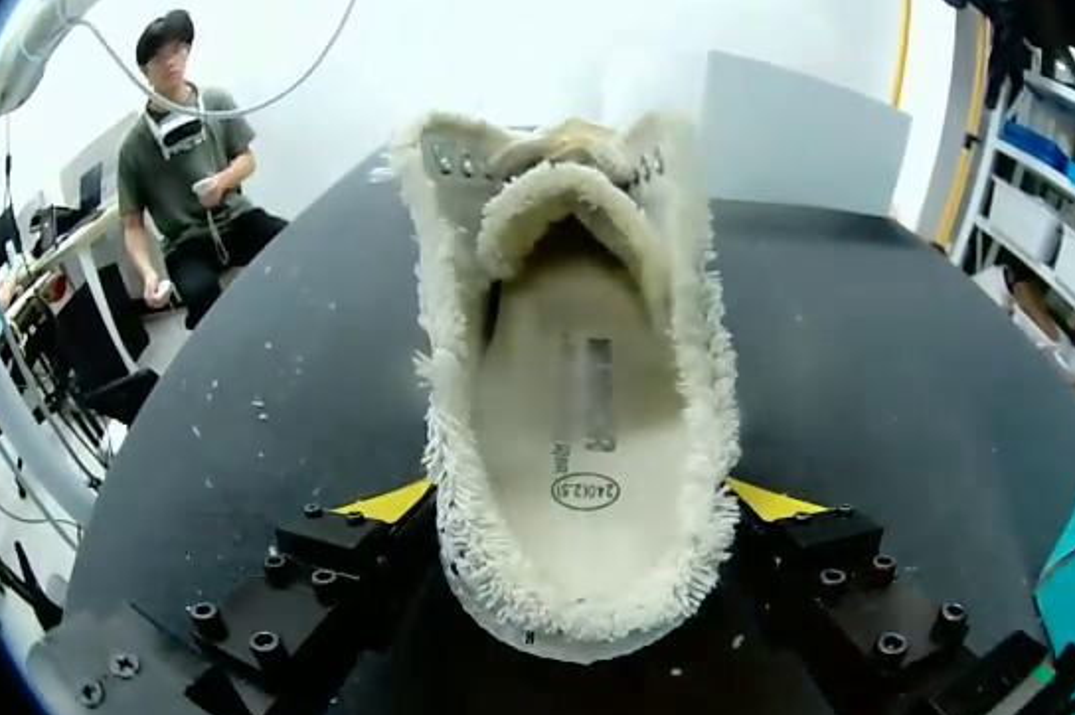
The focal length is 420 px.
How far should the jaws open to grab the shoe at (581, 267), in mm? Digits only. 72
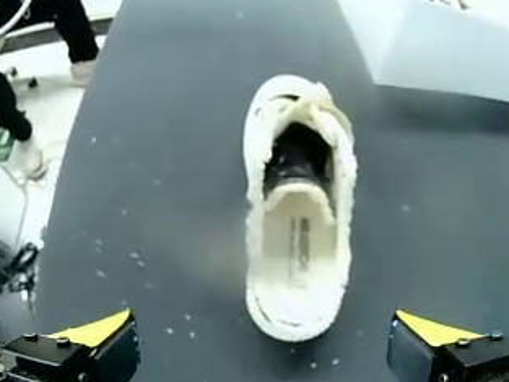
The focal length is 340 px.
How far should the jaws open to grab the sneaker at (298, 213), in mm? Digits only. 78
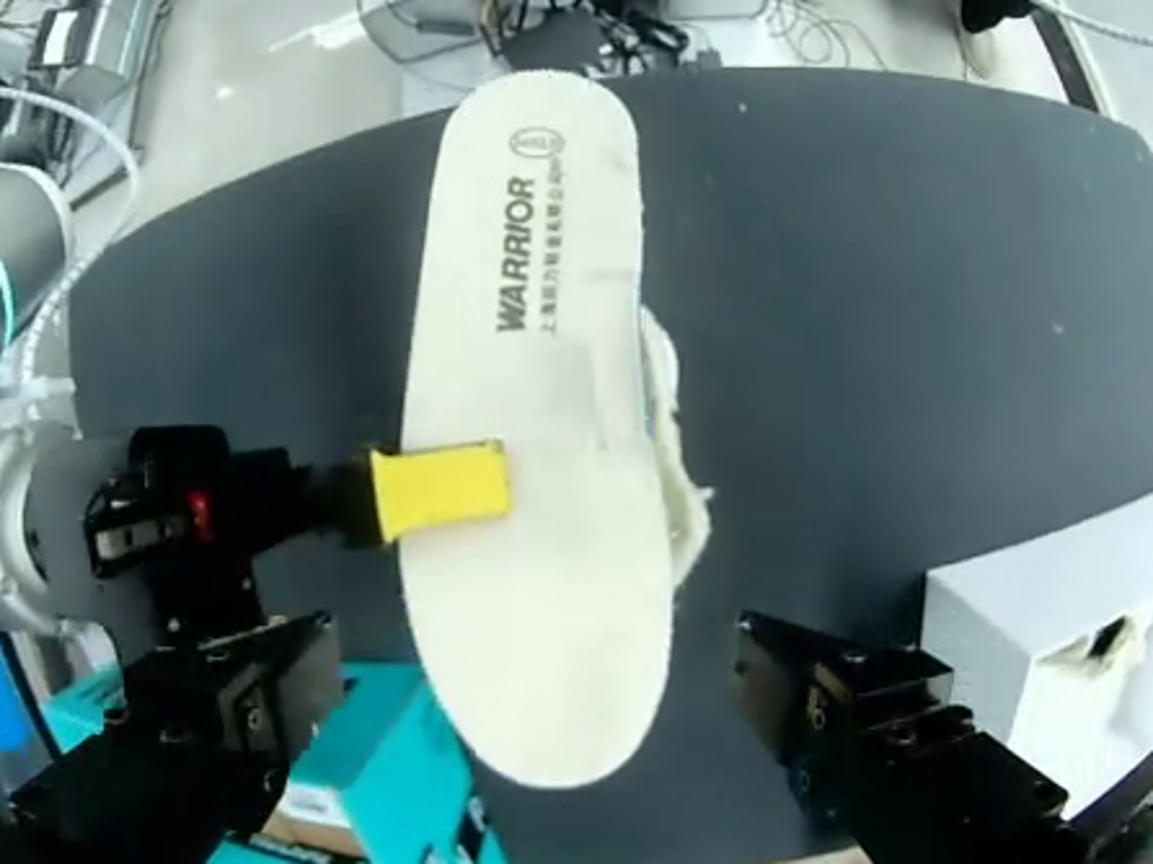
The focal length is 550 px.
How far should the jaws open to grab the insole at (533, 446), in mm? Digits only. 74
